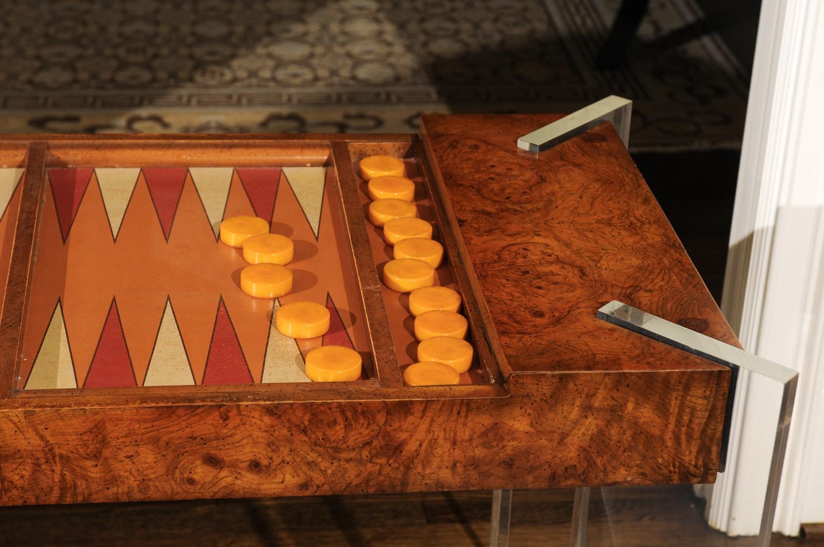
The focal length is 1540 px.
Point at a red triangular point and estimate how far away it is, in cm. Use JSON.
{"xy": [111, 356], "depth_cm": 113.2}
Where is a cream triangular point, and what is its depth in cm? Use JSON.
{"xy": [169, 356], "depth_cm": 113.9}
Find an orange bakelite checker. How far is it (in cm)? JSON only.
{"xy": [430, 374], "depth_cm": 110.6}
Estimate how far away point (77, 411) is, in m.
1.04
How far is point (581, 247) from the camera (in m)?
1.20
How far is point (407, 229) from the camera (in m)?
1.28
